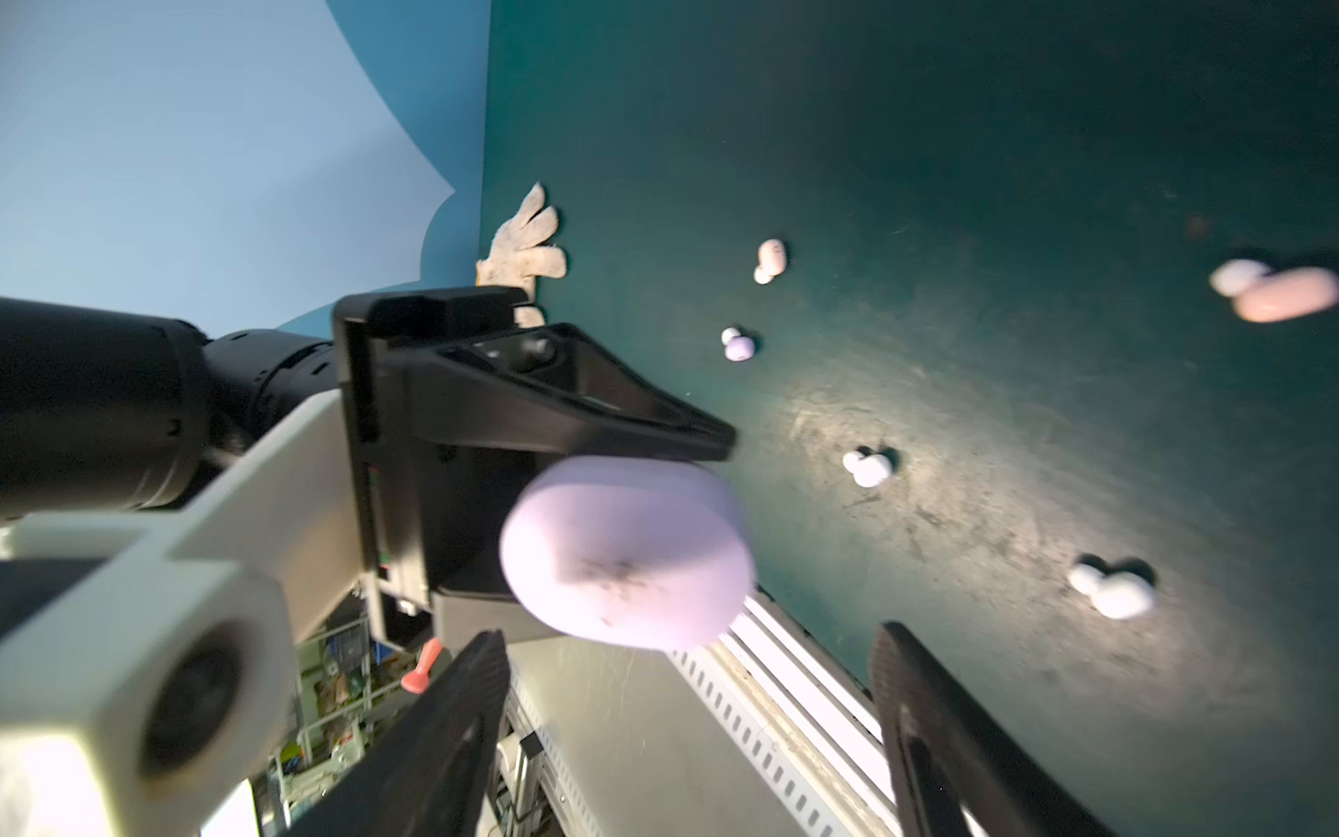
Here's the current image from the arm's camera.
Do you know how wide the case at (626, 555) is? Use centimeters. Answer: Approx. 5.7 cm
